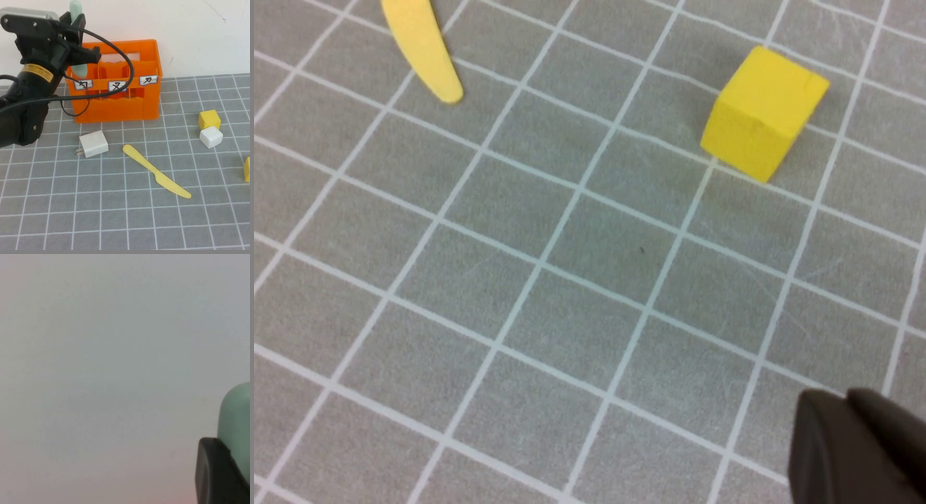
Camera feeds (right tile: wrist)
### How far are the point at (x=900, y=370) and the yellow cube at (x=765, y=111) from each other? Use a full sentence.
From the point at (x=900, y=370) to the yellow cube at (x=765, y=111) it is 117 mm.

### From where the camera is, is the point at (x=812, y=422) the more distant one compared to the yellow cube at (x=765, y=111)?
No

### What is the distance between the camera and the point at (x=667, y=174)? Use a full sentence.
The point at (x=667, y=174) sits 286 mm from the camera.

### Depth of the point at (x=900, y=370) from the viewer? Use a full sentence.
In this image, the depth of the point at (x=900, y=370) is roughly 255 mm.

### depth of the point at (x=277, y=392)
Use a full sentence.
From the viewpoint of this photo, the point at (x=277, y=392) is 238 mm away.

### What is the distance between the camera and the point at (x=491, y=106)? Use a full sentence.
In camera coordinates, the point at (x=491, y=106) has a depth of 295 mm.

